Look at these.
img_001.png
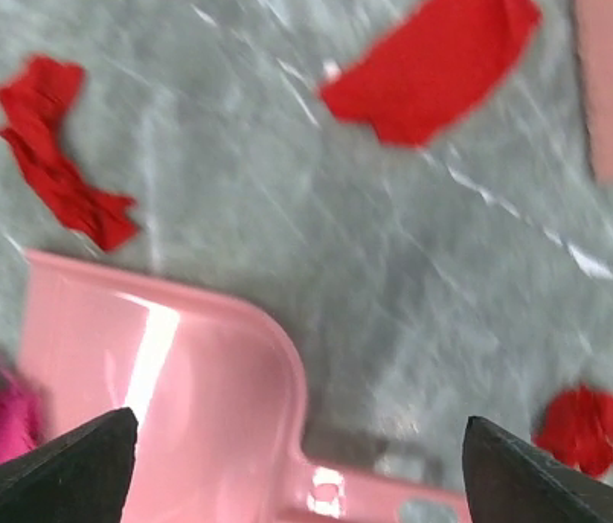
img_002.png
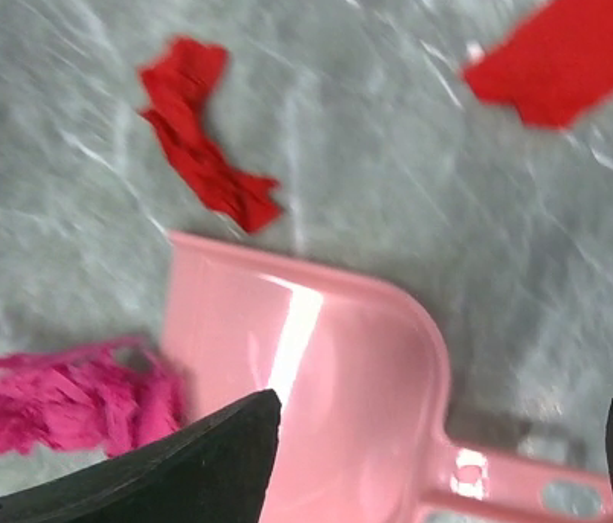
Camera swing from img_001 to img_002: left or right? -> left
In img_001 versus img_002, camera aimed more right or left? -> right
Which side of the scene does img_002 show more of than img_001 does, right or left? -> left
